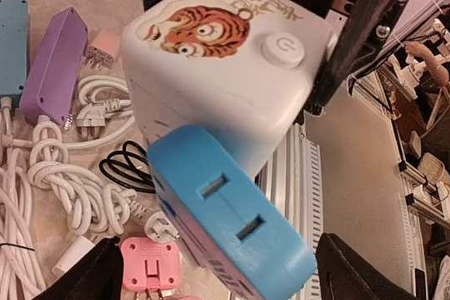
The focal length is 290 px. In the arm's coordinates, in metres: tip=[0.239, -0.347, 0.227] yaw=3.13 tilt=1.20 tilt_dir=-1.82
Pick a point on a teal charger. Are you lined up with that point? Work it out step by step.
Teal charger: pixel (8, 56)
Where the gripper would land if it went straight down: (105, 281)
Gap right in the image ≈ -0.166 m
Gap up in the image ≈ 0.202 m
Image right, in the arm's axes = (cos(yaw), sin(yaw)) = (cos(3.13), sin(3.13)) = (-1.000, 0.012)
Image up, in the arm's axes = (-sin(yaw), cos(yaw)) = (-0.012, -1.000)
Move = gap right × image right + gap up × image up = -0.166 × (-1.000, 0.012) + 0.202 × (-0.012, -1.000) = (0.164, -0.204) m
Goal = tip + move = (0.239, -0.347) + (0.164, -0.204) = (0.403, -0.551) m
Distance to move = √(0.164² + (-0.204)²) = 0.262 m
Lined up (within 0.02 m)? 0.262 ≥ 0.02, so no
